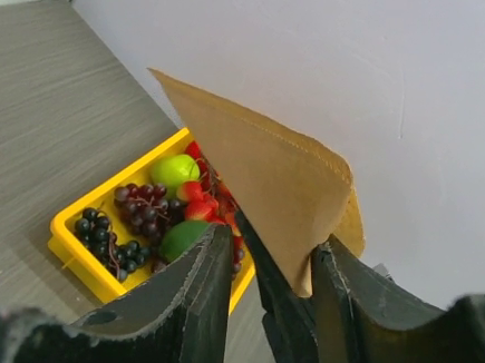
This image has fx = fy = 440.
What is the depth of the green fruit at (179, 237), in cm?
56.9
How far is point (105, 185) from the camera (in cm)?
56.7
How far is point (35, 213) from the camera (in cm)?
54.7
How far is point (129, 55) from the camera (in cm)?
83.8
